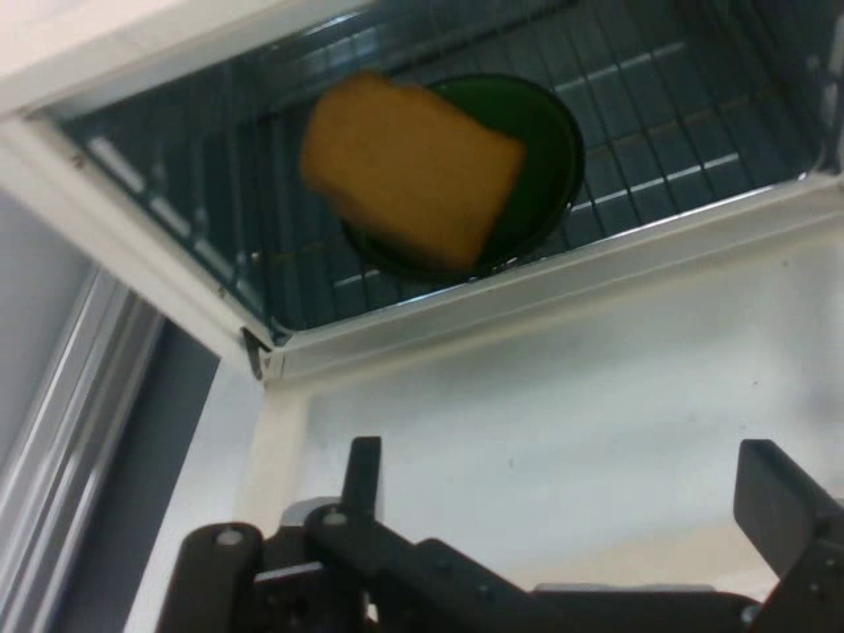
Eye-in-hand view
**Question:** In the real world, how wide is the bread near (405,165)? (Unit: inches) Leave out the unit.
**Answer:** 5.2

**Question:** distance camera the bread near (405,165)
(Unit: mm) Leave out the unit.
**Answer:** 505

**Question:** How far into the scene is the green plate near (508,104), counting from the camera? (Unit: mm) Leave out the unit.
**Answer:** 519

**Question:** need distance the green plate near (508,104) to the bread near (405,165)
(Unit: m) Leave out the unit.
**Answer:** 0.080

